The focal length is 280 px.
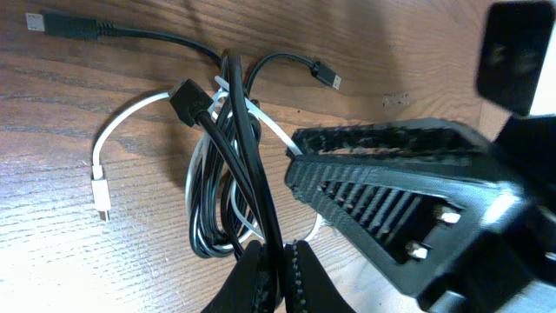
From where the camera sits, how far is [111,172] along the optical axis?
162 millimetres

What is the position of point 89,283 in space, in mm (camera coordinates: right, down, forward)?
(-111, 74, 162)

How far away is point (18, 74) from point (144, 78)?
56 millimetres

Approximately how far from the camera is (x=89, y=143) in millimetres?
153

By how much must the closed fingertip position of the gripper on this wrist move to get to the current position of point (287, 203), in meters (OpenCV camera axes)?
(0.008, 0.010, 0.174)

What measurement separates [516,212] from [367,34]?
10.72 inches

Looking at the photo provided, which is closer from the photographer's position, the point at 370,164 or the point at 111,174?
the point at 370,164

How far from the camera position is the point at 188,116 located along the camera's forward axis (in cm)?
17.1

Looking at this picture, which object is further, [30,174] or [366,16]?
[366,16]

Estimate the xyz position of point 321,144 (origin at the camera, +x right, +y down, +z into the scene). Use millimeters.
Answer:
(21, -6, 140)

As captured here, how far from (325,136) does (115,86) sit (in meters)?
0.119

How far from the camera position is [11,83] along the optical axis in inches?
5.05

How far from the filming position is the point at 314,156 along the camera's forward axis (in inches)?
4.71

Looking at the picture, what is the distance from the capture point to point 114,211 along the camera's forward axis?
0.166m

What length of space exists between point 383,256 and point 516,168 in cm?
6.1

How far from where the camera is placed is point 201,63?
0.190 m

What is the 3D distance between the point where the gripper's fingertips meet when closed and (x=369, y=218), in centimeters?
4.7

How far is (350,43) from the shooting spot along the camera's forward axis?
11.91 inches

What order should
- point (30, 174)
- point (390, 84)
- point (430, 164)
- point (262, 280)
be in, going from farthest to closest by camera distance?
point (390, 84) > point (30, 174) > point (430, 164) > point (262, 280)

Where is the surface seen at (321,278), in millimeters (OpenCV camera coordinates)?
(10, 30, 69)

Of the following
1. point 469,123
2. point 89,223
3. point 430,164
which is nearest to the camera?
point 430,164

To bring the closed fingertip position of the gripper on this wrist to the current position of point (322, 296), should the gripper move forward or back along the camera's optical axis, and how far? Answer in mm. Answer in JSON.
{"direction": "back", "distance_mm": 34}

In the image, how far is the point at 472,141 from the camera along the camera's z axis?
0.118 metres

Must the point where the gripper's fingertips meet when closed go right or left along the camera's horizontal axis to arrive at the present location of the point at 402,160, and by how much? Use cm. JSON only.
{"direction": "right", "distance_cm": 4.9}

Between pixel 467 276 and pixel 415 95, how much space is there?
0.379 m

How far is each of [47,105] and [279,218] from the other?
0.190 m

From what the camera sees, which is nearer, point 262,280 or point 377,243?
point 262,280
